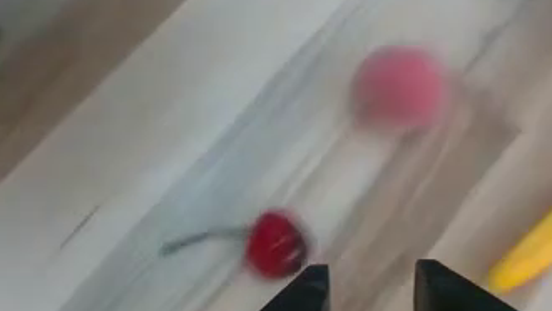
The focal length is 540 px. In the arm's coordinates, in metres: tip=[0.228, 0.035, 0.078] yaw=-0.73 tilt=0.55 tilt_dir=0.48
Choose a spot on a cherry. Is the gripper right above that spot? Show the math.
Cherry: at (273, 243)
Going straight down, the gripper lands at: (297, 284)
Gap right in the image ≈ -0.009 m
Gap up in the image ≈ 0.015 m
Image right, in the arm's axes = (cos(yaw), sin(yaw)) = (cos(-0.73), sin(-0.73)) = (0.745, -0.667)
Image up, in the arm's axes = (-sin(yaw), cos(yaw)) = (0.667, 0.745)
Move = gap right · image right + gap up · image up = -0.009 · (0.745, -0.667) + 0.015 · (0.667, 0.745) = (0.003, 0.017) m
New position = tip + move = (0.228, 0.035) + (0.003, 0.017) = (0.231, 0.052) m
Distance to move = √(0.003² + 0.017²) = 0.017 m
Lined up (within 0.02 m)? 0.017 < 0.02, so yes
